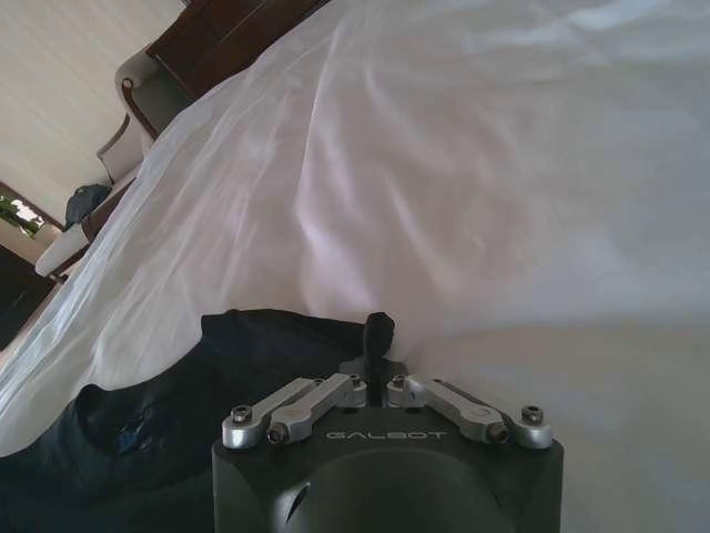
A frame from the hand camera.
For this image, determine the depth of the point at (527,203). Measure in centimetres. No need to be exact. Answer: Looks like 23 cm.
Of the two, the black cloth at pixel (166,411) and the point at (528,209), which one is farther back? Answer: Looks like the black cloth at pixel (166,411).
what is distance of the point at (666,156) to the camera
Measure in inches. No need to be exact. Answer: 8 in from the camera.
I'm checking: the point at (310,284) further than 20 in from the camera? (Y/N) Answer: N.
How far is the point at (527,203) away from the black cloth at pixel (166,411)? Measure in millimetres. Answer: Roughly 270 mm in a straight line.
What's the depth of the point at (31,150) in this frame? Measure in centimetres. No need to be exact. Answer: That's 346 cm.
